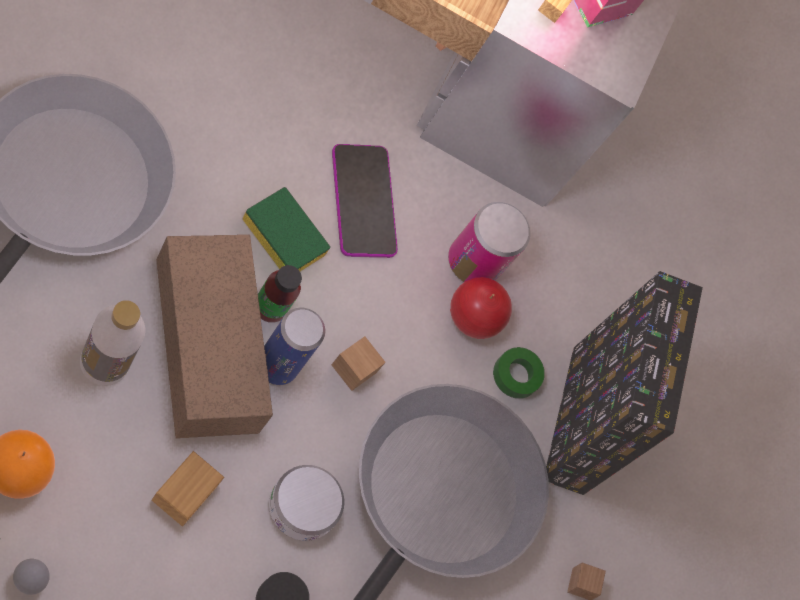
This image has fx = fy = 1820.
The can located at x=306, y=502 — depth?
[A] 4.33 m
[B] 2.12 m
[B] 2.12 m
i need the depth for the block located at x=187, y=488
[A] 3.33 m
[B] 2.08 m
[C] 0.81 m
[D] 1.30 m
[B] 2.08 m
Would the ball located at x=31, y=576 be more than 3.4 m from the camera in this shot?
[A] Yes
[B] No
[B] No
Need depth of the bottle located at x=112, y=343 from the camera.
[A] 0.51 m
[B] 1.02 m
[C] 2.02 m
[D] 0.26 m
[C] 2.02 m
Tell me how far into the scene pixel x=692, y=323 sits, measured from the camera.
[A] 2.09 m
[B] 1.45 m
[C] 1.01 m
[A] 2.09 m
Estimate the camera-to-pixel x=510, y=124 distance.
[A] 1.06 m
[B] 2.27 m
[B] 2.27 m
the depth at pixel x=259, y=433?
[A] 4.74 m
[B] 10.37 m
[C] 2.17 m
[C] 2.17 m
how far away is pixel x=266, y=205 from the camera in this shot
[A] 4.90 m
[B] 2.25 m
[B] 2.25 m
